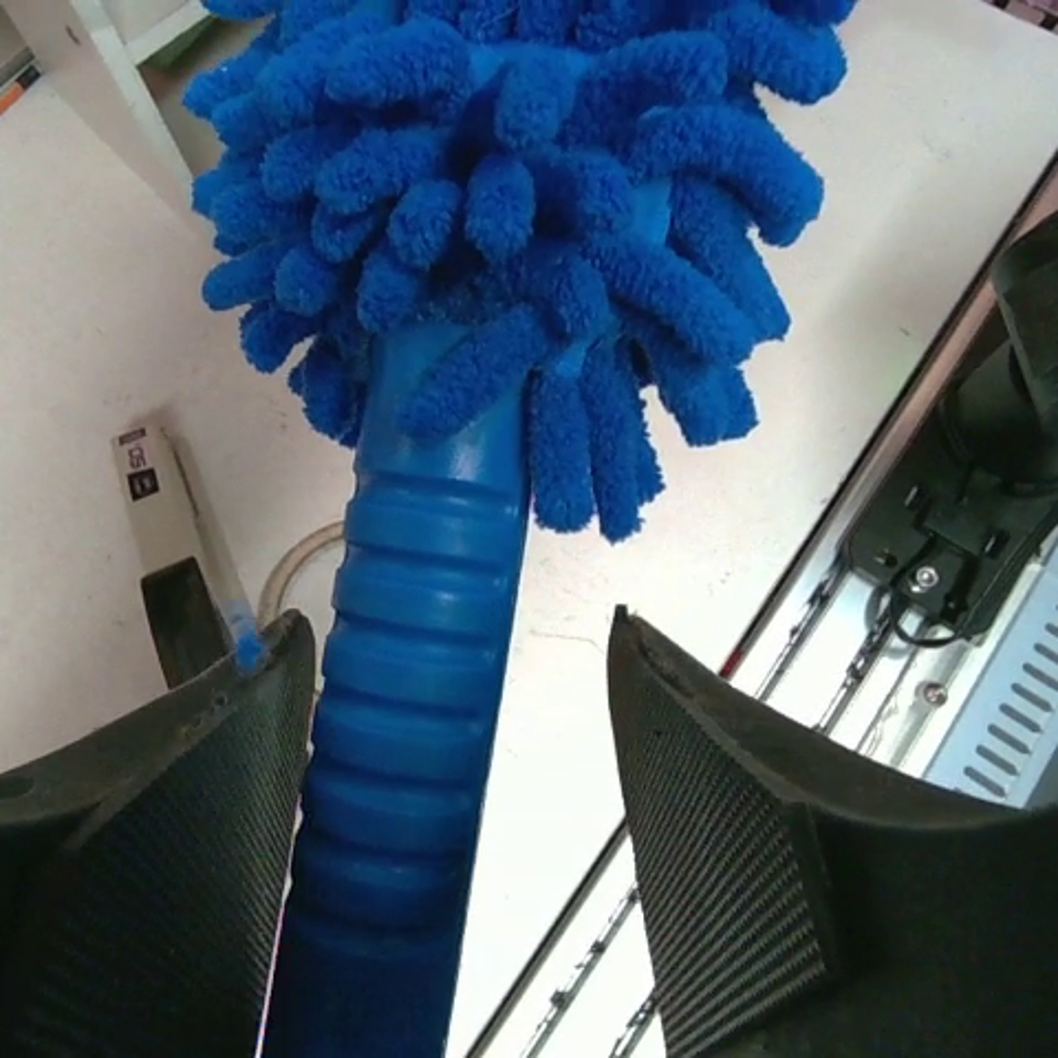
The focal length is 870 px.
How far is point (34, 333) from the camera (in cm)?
45.9
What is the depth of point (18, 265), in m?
0.47
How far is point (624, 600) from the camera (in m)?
0.40
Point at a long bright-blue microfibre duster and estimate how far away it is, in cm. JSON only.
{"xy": [494, 210], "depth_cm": 10.0}
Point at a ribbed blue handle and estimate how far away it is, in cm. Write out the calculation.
Pixel: (435, 519)
Edge pixels: (326, 686), (496, 712)
Size in pixels = sqrt((496 - 326)^2 + (712 - 686)^2) = 172 px
True size ≈ 2.5 cm
Distance = focal length * true size / size in pixels = 870 * 2.5 / 172 = 12.6 cm
